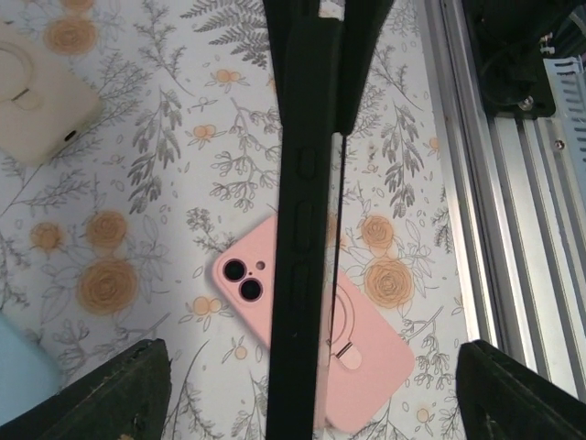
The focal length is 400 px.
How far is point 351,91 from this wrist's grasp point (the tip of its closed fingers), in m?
0.07

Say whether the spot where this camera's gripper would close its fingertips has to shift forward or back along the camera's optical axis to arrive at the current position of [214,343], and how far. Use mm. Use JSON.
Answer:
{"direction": "forward", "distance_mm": 179}

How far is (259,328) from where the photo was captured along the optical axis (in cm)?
27.1

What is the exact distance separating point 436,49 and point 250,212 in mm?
252

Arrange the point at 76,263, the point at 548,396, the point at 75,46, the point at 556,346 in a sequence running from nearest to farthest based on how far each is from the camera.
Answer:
1. the point at 548,396
2. the point at 76,263
3. the point at 556,346
4. the point at 75,46

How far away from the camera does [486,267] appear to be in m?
0.32

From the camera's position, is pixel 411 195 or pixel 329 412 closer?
pixel 329 412

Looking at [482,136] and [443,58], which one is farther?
[443,58]

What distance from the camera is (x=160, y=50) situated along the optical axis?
1.122ft

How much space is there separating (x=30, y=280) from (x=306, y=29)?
0.27m

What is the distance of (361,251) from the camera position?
30.9 centimetres

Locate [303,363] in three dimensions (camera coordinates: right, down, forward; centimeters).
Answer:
(0.3, 3.4, 9.3)

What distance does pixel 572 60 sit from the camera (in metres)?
0.40

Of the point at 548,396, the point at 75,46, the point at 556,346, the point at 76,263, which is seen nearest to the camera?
the point at 548,396

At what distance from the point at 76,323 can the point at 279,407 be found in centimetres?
22.3

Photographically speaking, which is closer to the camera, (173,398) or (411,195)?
(173,398)

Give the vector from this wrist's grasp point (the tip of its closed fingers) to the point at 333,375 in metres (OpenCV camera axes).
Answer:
(0.022, 0.070, 0.171)

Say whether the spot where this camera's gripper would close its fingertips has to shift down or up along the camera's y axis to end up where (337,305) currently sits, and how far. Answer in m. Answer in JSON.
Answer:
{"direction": "down", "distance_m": 0.027}

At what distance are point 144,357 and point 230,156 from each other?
0.817 feet

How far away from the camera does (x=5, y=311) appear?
10.40 inches

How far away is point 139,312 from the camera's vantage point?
0.28 m

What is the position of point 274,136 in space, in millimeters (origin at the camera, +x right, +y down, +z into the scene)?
(-15, -70, 331)

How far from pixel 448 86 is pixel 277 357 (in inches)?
14.03

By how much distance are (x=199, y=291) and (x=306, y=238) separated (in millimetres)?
211

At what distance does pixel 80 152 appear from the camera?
30.4 centimetres

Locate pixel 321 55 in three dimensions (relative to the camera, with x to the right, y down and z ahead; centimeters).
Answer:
(0.7, -3.7, 8.8)

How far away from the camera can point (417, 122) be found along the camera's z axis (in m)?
0.35
